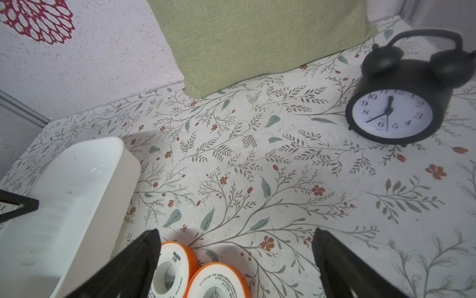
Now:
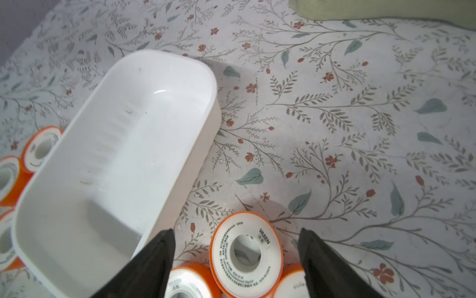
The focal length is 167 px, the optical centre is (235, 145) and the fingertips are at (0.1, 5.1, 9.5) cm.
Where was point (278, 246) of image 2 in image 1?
[186, 258]
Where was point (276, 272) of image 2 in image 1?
[186, 280]
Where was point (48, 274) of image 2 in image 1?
out of view
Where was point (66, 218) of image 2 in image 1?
out of view
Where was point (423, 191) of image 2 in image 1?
[279, 173]
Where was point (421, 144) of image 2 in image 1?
[271, 144]
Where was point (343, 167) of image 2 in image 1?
[231, 180]
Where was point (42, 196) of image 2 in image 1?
out of view
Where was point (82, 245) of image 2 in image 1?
out of view
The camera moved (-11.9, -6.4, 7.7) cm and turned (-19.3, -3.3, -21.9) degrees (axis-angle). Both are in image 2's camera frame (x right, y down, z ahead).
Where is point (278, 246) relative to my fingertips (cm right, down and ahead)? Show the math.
In image 1: (186, 258)
Lens distortion: small
With the camera's turn undone = (186, 258) rotated by (19.3, 3.3, 21.9) degrees = (178, 169)
Shift in x = 178 - 278 = -100 px
Pixels from centre = 178 - 235 = -57 px
Depth = (focal length * move right - pixels from centre * move ahead) / shift = (167 * (-11.9) - (-57) * 7.7) / (-100) = (-1987.3 - (-438.9)) / (-100) = -1548.4 / (-100) = 15.5 cm
Right of the camera ~ 4.0 cm
Down from the camera ~ 8.7 cm
From the fingertips = (right, down, depth) - fingertips = (4.0, 8.7, 15.5) - (0.1, 5.1, 9.5) = (3.9, 3.6, 6.0) cm
Is that point where the fingertips would close? no
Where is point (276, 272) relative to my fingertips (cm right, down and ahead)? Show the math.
In image 1: (186, 280)
Lens distortion: small
With the camera's turn undone = (186, 280) rotated by (19.3, 3.3, 21.9) degrees = (174, 184)
Shift in x = 174 - 276 = -102 px
Pixels from centre = 174 - 235 = -61 px
Depth = (focal length * move right - pixels from centre * move ahead) / shift = (167 * (-11.9) - (-61) * 7.7) / (-102) = (-1987.3 - (-469.7)) / (-102) = -1517.6 / (-102) = 14.9 cm
Right of the camera ~ 3.6 cm
Down from the camera ~ 10.6 cm
From the fingertips = (right, down, depth) - fingertips = (3.6, 10.6, 14.9) - (0.1, 5.1, 9.5) = (3.5, 5.5, 5.4) cm
Is that point where the fingertips would close? no
